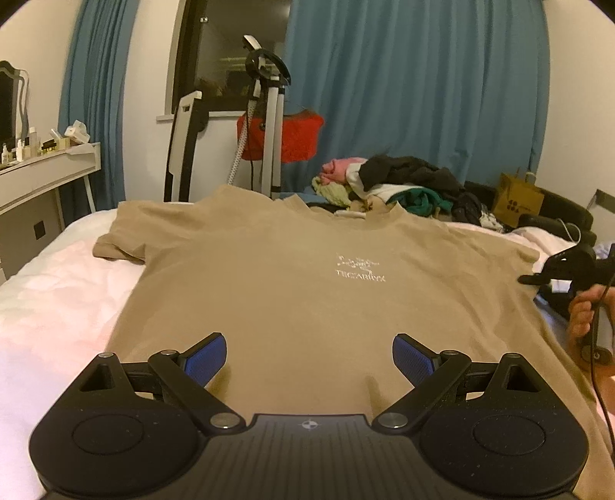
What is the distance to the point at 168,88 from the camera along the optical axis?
122.1 centimetres

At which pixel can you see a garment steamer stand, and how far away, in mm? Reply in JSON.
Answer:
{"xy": [268, 127], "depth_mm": 847}

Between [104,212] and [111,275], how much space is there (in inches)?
9.08

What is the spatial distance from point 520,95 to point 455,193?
1.067m

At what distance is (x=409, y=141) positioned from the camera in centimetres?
137.2

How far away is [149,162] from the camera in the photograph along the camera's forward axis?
138.8cm

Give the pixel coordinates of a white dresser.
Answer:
[42, 173]

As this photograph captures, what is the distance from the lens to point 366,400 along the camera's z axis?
0.172 metres

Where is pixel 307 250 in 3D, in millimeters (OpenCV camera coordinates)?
(-2, -21, 352)

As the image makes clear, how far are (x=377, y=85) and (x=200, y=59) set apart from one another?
1021mm

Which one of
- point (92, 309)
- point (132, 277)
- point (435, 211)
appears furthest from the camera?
point (435, 211)

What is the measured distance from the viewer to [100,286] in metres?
0.250

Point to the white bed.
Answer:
[57, 292]

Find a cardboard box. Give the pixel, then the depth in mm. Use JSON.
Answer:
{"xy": [516, 200], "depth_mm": 1258}

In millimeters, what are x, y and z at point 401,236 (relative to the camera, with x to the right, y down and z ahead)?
(143, -48, 430)

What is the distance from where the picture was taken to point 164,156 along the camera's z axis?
1388mm

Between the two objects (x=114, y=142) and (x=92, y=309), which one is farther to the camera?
(x=114, y=142)

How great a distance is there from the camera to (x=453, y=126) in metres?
1.323

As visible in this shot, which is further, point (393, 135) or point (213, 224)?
point (393, 135)

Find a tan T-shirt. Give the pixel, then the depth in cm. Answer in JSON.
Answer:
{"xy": [307, 284], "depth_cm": 28.7}

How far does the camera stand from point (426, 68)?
1.174m

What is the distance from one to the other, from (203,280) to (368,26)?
1539 millimetres
